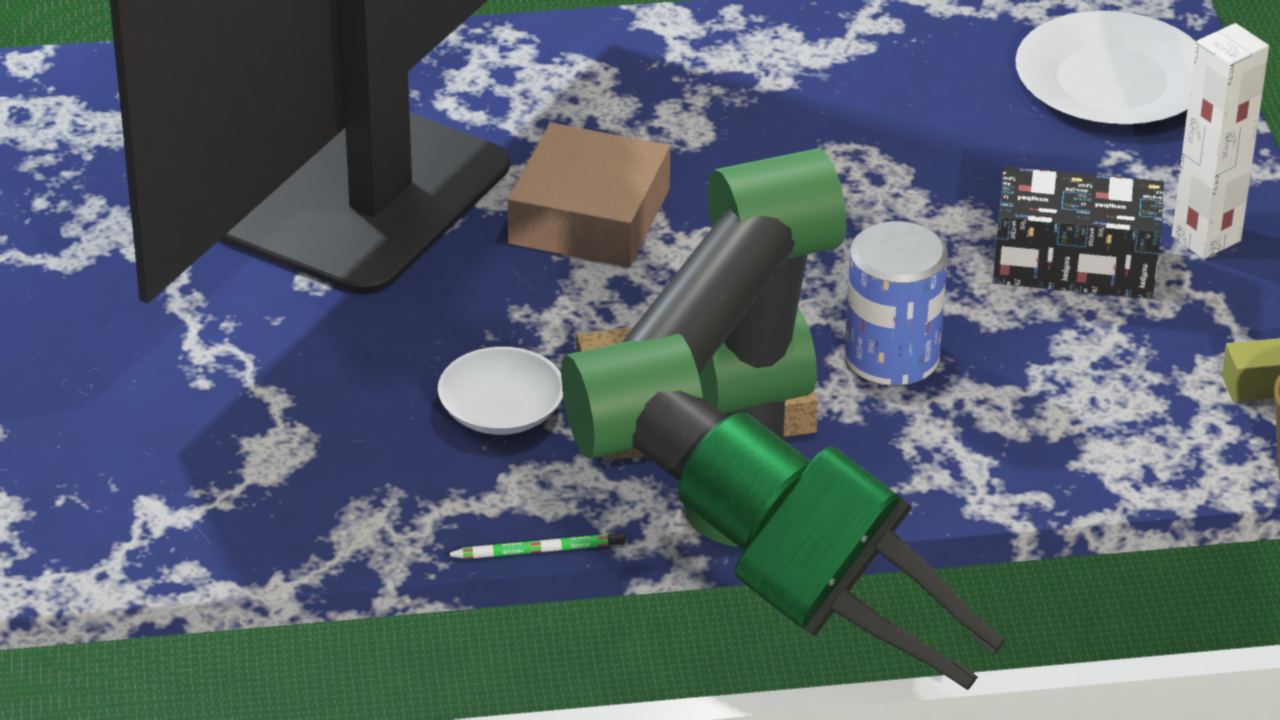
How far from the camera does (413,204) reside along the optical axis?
2993mm

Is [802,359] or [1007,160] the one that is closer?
[802,359]

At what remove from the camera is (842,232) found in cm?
249.0

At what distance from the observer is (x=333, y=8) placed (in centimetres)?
286.1

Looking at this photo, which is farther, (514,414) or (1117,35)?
(1117,35)

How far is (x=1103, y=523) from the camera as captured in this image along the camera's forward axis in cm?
271.7

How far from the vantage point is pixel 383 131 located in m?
2.944

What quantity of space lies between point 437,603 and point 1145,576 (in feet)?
4.184

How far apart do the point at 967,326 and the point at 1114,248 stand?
131mm

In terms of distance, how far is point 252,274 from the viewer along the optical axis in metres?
2.936

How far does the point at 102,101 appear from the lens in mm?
3117

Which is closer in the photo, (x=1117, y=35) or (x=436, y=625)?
(x=1117, y=35)

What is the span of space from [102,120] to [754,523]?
0.984 metres

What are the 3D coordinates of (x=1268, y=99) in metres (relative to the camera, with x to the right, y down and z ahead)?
(0.755, -0.313, 4.409)

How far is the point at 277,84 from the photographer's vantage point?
282.5 centimetres

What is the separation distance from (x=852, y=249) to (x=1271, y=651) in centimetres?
56.4

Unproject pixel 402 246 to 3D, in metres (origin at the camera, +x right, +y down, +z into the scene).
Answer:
(-0.191, -0.091, 2.950)
